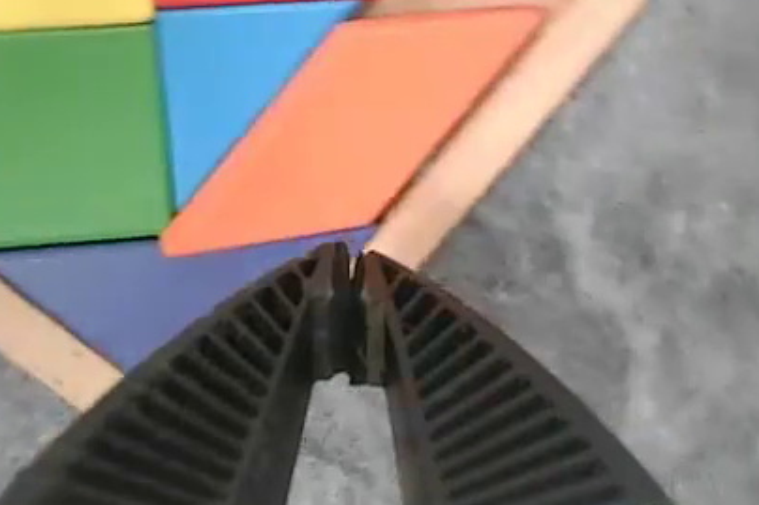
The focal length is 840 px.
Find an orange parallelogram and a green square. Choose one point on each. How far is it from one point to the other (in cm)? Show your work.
Orange parallelogram: at (357, 121), depth: about 14.8 cm
Green square: at (49, 134), depth: about 14.1 cm
Difference in the image plane: about 5.1 cm
Depth difference = 14.8 - 14.1 = 0.7 cm
Straight-line distance = sqrt(difference in the image plane^2 + depth difference^2) = sqrt(5.1^2 + 0.7^2) = 5.1 cm
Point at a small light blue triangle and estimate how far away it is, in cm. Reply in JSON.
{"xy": [245, 74], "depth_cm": 14.4}
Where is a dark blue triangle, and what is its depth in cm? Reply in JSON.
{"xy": [153, 291], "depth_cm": 14.6}
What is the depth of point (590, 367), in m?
0.17
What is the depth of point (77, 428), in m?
0.09
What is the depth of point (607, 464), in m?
0.09
